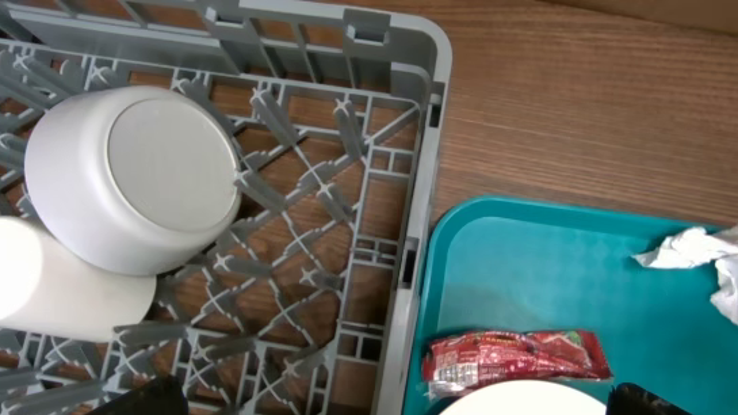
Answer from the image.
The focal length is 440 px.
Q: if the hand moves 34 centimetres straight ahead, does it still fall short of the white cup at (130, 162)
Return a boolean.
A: False
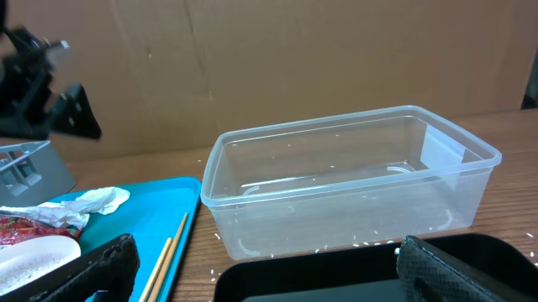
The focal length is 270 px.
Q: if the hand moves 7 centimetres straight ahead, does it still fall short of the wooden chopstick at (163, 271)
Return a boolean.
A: True
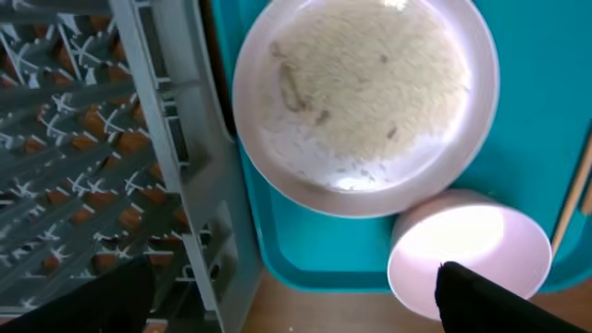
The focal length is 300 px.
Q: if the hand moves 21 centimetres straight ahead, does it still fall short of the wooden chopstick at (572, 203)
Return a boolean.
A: False
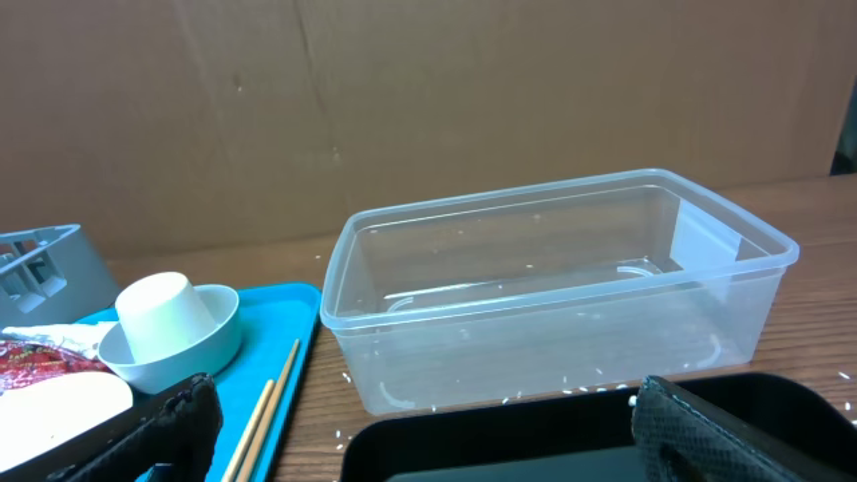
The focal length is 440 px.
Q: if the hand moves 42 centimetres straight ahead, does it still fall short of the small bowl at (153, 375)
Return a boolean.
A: False
